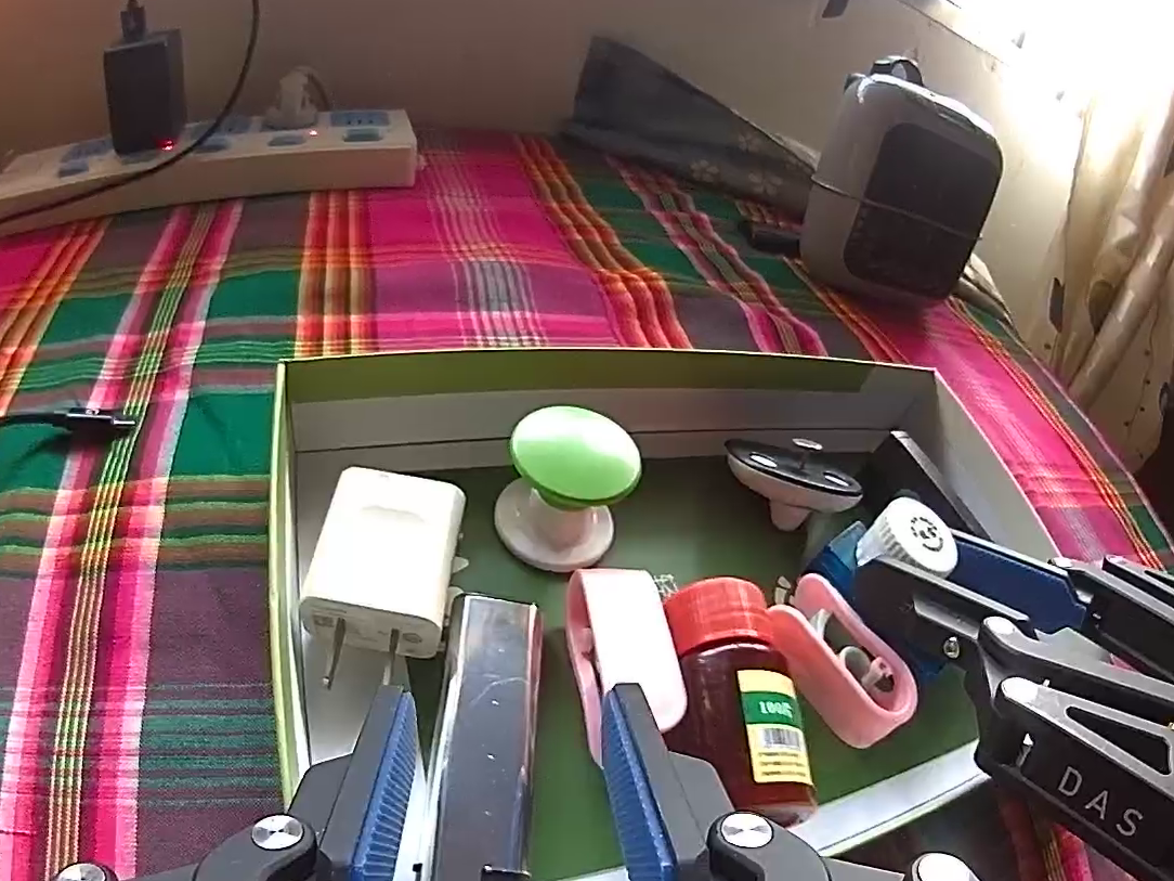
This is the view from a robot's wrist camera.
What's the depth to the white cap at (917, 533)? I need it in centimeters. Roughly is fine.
16 centimeters.
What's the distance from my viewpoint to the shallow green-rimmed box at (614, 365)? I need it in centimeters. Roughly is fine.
19 centimeters.
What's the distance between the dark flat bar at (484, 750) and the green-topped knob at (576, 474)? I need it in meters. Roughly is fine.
0.07 meters.
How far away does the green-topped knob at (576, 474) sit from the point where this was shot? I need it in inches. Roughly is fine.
6 inches.
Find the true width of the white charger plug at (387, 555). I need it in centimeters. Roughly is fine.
3 centimeters.
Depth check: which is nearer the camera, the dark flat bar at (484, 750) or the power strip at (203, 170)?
The dark flat bar.
